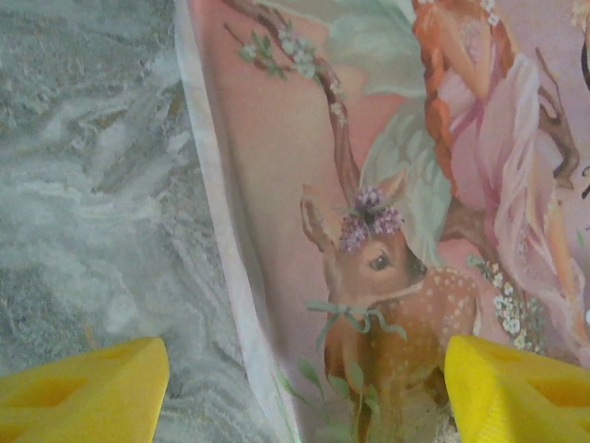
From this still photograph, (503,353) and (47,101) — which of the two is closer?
(503,353)

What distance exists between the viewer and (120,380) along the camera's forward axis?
2.84 inches

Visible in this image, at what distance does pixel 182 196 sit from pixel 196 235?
0.018 metres

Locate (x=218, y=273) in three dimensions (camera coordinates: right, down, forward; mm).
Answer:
(-35, 23, 158)

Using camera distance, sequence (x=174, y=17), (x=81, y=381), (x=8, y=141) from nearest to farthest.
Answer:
(x=81, y=381) < (x=8, y=141) < (x=174, y=17)

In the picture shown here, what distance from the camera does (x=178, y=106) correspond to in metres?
0.157

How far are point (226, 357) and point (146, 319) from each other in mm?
38

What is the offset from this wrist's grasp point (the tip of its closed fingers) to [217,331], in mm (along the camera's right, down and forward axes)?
(-37, 13, 64)

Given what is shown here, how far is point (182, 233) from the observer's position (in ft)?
0.507

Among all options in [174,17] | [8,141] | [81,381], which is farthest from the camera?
[174,17]

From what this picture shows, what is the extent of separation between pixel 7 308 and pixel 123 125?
0.082 meters

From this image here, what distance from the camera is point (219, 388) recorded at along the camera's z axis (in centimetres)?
15.6

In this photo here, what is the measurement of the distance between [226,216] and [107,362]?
0.297 feet

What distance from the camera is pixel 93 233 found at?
0.471 feet

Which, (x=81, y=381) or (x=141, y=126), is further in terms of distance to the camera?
(x=141, y=126)

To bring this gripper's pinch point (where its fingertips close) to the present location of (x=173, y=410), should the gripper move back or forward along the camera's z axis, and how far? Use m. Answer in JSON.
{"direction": "forward", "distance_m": 0.056}

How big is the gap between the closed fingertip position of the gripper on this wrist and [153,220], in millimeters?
93

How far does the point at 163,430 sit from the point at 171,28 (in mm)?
171

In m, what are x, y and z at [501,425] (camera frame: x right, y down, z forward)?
(0.039, 0.039, 0.068)

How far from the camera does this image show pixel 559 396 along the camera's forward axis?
71 mm

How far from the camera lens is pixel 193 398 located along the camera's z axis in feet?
0.498

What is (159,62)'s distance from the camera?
156 mm

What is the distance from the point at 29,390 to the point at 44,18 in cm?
14.4

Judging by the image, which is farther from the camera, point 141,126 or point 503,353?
point 141,126

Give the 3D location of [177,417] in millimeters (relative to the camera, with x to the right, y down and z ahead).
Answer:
(-51, 81, 149)

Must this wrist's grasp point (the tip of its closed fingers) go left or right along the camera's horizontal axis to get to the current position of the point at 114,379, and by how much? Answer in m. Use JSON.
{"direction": "left", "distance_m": 0.038}

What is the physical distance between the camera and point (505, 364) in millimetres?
74
